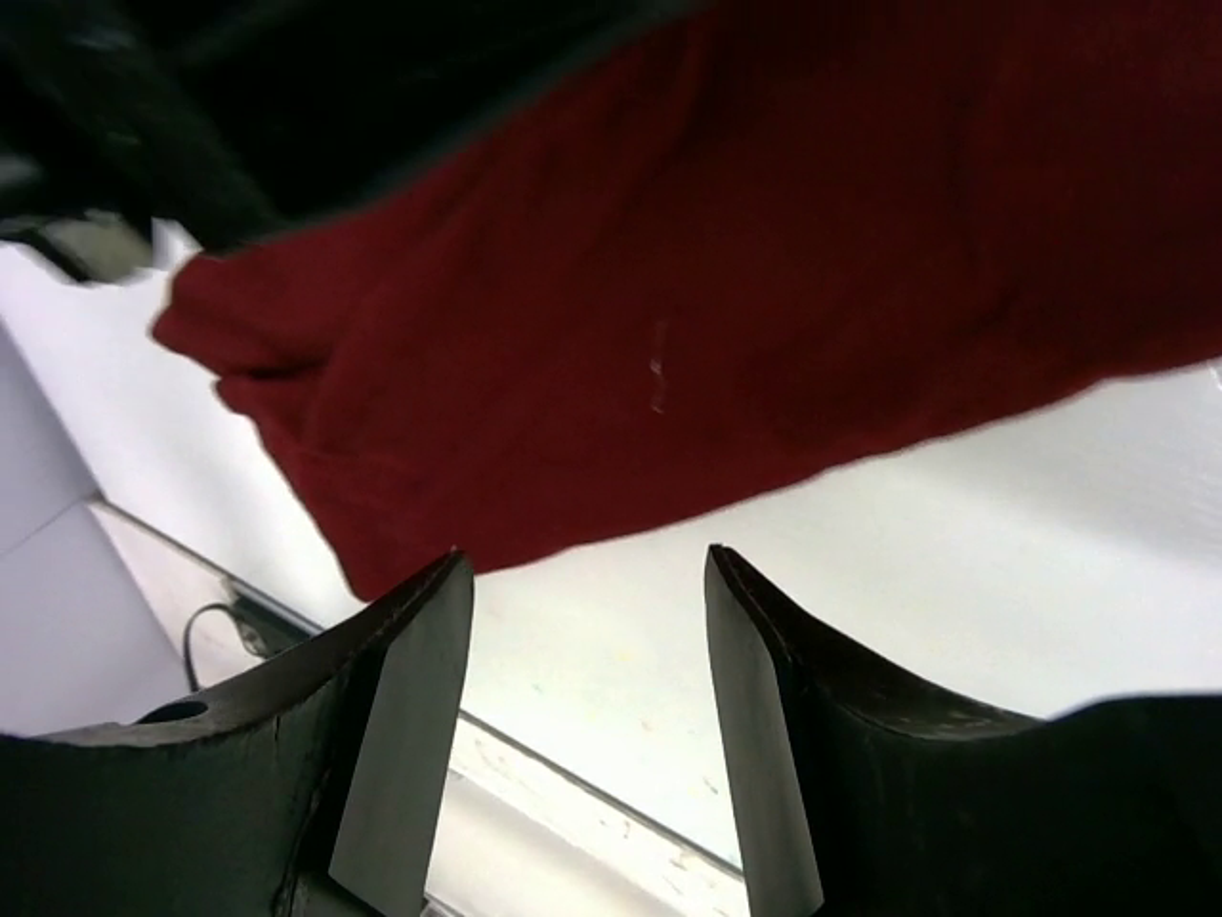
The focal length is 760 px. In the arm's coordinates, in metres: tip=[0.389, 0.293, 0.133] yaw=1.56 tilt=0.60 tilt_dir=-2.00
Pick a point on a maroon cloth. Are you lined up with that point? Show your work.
Maroon cloth: pixel (808, 237)
Going straight down, the gripper lands at: (774, 359)
Offset right in the image ≈ 0.006 m
Offset up in the image ≈ 0.036 m
Image right, in the arm's axes = (cos(yaw), sin(yaw)) = (cos(1.56), sin(1.56)) = (0.011, 1.000)
Image up, in the arm's axes = (-sin(yaw), cos(yaw)) = (-1.000, 0.011)
Move = offset right × image right + offset up × image up = 0.006 × (0.011, 1.000) + 0.036 × (-1.000, 0.011) = (-0.036, 0.006) m
Target = tip + move = (0.389, 0.293) + (-0.036, 0.006) = (0.353, 0.299) m
Distance to move = √((-0.036)² + 0.006²) = 0.036 m
Lined up (within 0.02 m)? 0.036 ≥ 0.02, so no
